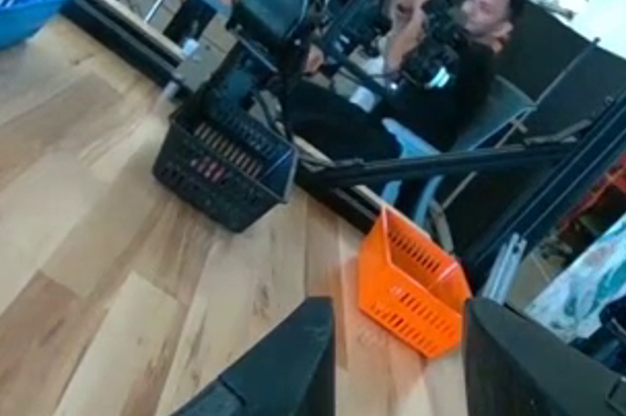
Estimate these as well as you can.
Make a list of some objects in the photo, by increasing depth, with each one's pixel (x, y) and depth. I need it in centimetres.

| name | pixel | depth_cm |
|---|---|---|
| orange plastic basket | [408, 285] | 59.3 |
| blue chair | [505, 104] | 215.4 |

